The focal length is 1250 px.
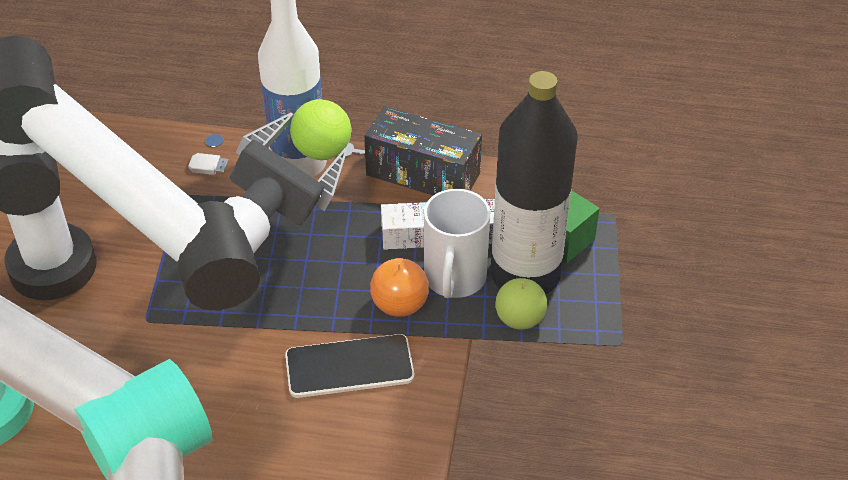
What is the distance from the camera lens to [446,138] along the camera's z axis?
1633 millimetres

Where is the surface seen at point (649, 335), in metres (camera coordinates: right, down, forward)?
(0.450, 0.191, 2.499)

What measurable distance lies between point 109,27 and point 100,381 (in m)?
2.177

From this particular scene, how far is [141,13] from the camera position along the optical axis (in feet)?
10.543

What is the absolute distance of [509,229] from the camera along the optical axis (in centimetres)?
146.5

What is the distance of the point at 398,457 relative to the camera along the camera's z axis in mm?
1386

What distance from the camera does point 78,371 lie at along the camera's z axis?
116.6 cm

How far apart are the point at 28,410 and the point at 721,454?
4.445 feet

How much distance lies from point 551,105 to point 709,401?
1.203 meters

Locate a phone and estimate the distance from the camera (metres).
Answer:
(349,365), 1.462 metres

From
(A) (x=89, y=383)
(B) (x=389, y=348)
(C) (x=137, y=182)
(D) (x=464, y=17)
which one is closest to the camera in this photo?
(A) (x=89, y=383)

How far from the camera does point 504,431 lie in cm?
234.3

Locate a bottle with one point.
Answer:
[533, 187]

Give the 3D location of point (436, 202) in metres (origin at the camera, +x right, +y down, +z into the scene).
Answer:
(0.015, -0.045, 1.514)

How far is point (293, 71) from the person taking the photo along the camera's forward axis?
154.8 cm

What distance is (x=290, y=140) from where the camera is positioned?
1.630 metres

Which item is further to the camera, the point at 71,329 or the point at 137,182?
the point at 71,329

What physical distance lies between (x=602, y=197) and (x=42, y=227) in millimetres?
1540

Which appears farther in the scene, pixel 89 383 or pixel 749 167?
pixel 749 167
